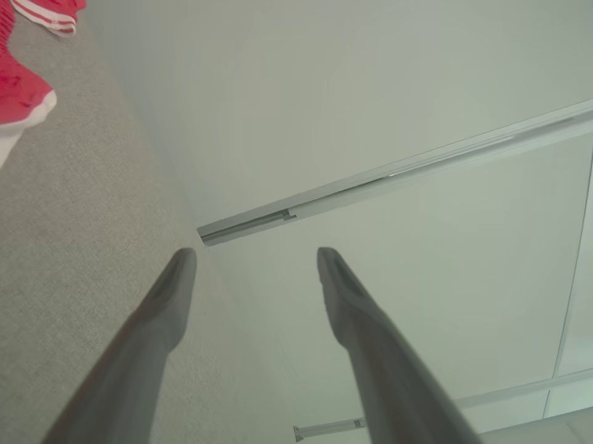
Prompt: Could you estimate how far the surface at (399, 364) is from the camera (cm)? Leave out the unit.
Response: 6.5

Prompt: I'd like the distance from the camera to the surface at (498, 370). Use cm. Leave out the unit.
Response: 119.0

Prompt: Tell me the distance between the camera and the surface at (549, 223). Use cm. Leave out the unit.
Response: 92.0

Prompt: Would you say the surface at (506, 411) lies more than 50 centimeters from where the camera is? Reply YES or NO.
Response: YES

